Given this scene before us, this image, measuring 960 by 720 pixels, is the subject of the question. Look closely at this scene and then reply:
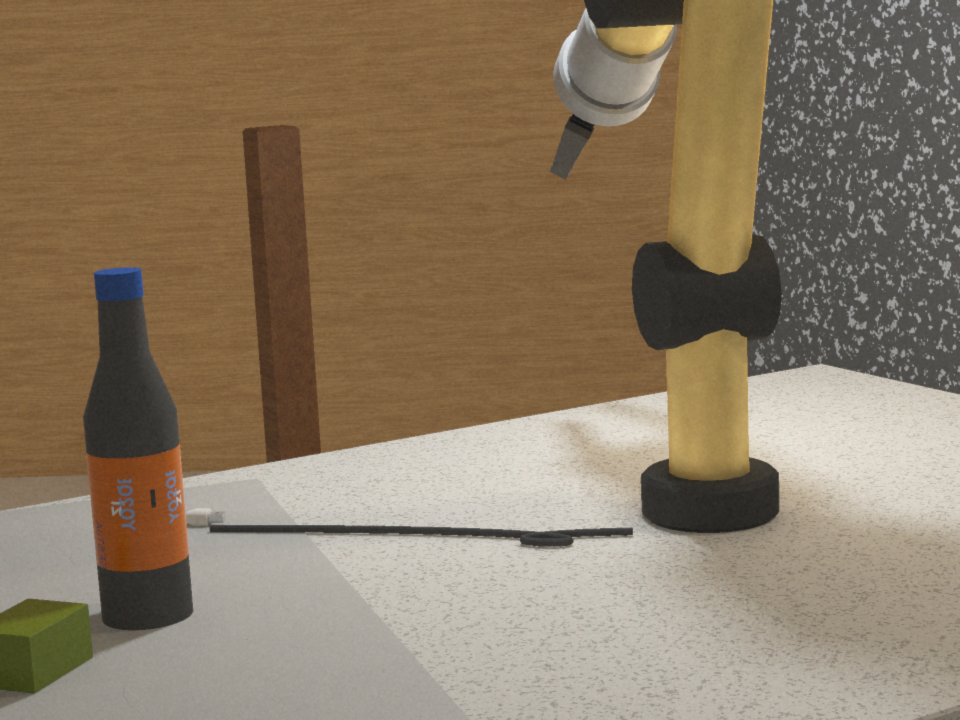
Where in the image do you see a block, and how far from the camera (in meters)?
(42,643), 1.057 meters

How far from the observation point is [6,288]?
483.2 cm

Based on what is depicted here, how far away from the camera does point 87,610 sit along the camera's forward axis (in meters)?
1.100

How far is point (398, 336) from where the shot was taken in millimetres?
4798

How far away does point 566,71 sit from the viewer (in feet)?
4.668

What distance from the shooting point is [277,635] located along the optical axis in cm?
113.1

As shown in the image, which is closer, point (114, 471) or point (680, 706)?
point (680, 706)

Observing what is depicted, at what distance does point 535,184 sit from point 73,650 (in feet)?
12.100

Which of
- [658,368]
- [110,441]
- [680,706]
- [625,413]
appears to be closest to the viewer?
[680,706]

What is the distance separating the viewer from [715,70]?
4.003ft

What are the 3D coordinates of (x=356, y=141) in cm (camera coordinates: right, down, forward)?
(-32.6, -57.7, 470.1)

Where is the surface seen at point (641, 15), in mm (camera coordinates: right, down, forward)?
(116, -247, 1275)

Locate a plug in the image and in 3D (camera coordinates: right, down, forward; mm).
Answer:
(204,517), at (-213, 122, 1378)

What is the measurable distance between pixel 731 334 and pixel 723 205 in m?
0.100

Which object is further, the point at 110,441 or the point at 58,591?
the point at 58,591

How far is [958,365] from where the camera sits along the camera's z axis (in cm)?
213.0

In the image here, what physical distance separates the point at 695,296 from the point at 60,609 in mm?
493

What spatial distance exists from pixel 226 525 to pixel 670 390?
35.4cm

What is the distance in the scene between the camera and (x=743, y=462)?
4.346 feet
